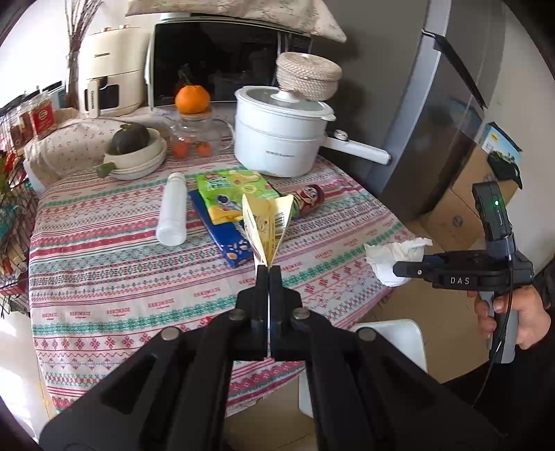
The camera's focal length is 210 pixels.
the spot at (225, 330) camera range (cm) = 7.1
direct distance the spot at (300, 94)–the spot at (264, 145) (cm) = 16.7
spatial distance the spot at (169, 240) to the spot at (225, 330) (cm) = 28.1
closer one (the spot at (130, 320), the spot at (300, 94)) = spot at (130, 320)
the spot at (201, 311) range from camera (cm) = 26.1
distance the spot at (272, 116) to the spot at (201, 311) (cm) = 35.8
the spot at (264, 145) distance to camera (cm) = 43.0
